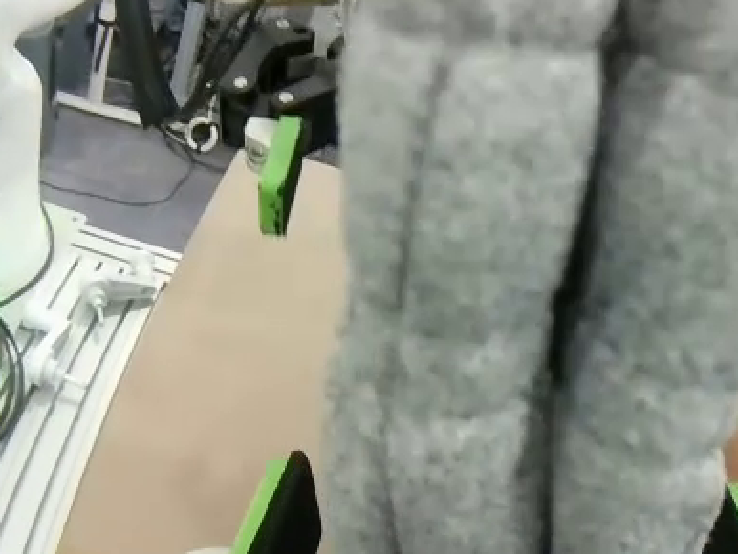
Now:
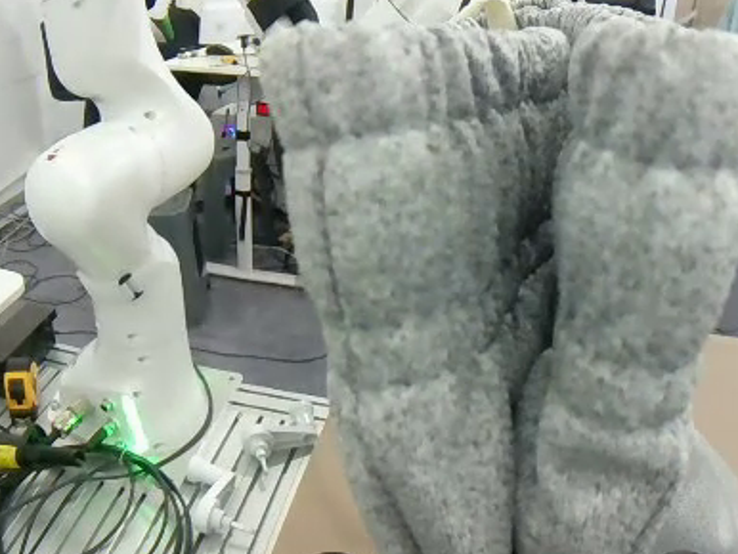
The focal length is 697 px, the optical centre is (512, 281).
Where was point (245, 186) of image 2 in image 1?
[110, 15]
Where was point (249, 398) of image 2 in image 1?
[90, 241]
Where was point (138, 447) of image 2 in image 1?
out of view
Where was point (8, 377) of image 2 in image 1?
out of view
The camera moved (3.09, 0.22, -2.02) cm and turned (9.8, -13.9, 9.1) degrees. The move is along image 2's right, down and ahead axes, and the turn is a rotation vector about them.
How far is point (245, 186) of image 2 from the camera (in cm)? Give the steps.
Match in image 1: (110, 15)
Lens distortion: too large to triangulate
Estimated depth ~ 228.1 cm
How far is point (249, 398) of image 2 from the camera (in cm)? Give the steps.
Match in image 1: (90, 241)
Lens distortion: too large to triangulate
Estimated depth ~ 84.8 cm
